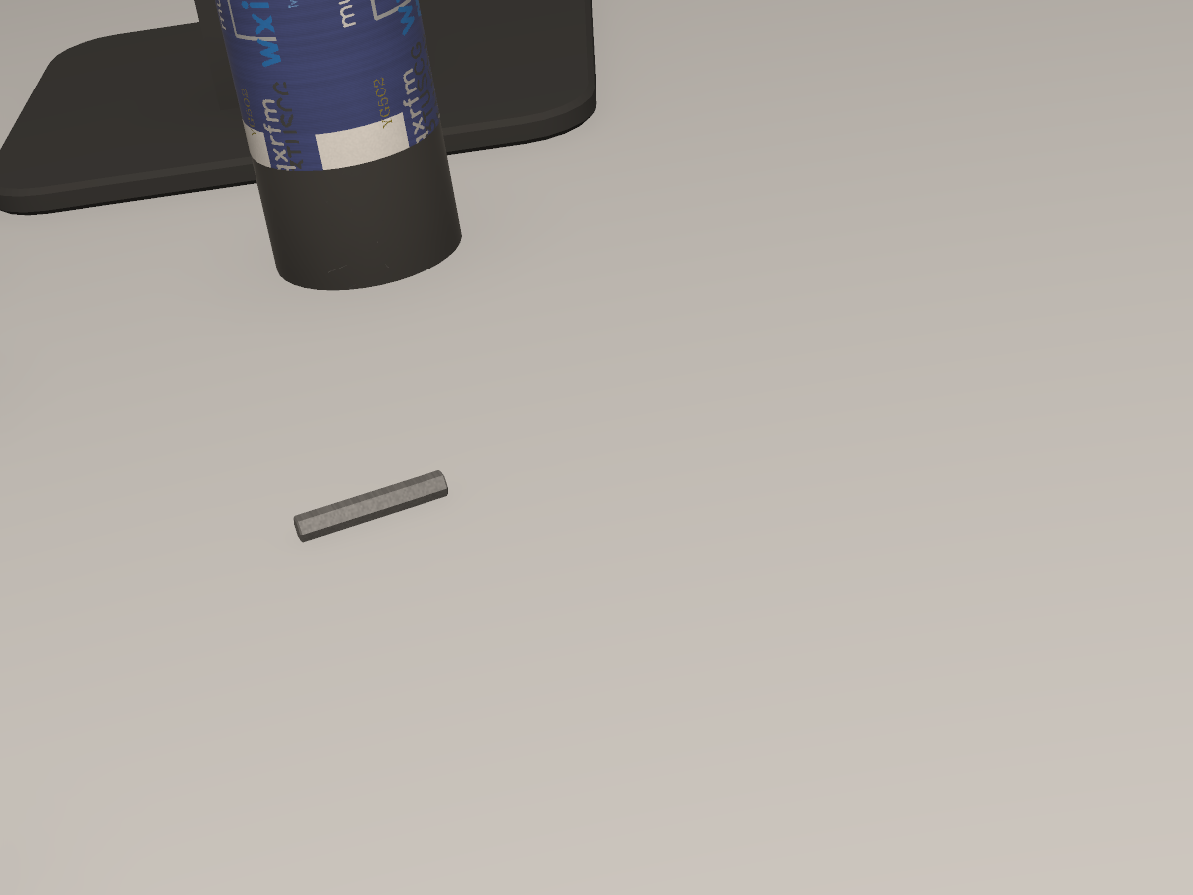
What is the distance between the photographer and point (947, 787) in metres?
0.471

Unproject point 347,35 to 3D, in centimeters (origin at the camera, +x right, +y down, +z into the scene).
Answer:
(-7.3, -12.1, 69.3)

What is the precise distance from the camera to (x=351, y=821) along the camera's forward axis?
0.490 metres

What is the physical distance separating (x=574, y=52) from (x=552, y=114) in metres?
0.059

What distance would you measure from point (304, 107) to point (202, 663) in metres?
0.213

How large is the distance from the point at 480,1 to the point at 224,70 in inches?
4.88

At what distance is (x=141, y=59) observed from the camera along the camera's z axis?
934mm

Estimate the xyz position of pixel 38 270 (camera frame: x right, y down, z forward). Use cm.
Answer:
(-18.4, -5.8, 78.2)

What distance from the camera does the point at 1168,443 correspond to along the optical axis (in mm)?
576

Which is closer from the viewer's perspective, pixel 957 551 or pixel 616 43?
pixel 957 551

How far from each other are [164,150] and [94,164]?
0.081ft

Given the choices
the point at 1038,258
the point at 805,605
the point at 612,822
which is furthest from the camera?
the point at 1038,258

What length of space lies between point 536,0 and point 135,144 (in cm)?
17.5

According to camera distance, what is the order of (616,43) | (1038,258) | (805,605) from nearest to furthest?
(805,605) → (1038,258) → (616,43)

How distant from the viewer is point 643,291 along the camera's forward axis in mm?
698

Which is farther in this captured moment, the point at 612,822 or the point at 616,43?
the point at 616,43

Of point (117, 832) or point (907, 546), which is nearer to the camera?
point (117, 832)

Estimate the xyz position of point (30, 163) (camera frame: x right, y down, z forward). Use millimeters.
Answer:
(-202, -101, 845)

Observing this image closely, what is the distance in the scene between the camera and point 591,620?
544 millimetres

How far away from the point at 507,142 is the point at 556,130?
0.017 meters

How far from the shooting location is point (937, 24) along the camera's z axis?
863 millimetres

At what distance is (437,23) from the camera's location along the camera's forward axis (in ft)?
3.014

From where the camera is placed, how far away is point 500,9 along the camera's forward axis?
3.026 feet
